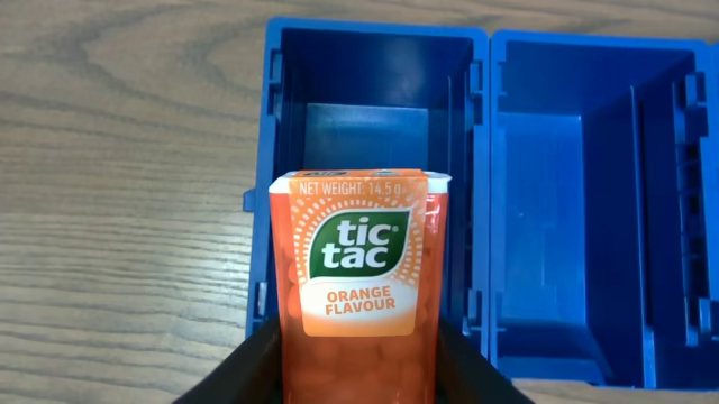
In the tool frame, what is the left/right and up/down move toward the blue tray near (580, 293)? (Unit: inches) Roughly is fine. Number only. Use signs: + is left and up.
(-5, -3)
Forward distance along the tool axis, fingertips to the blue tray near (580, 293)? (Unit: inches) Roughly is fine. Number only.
5
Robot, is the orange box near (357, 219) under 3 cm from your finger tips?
nope
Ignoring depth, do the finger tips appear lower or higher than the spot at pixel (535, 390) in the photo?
higher
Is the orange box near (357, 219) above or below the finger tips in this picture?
above
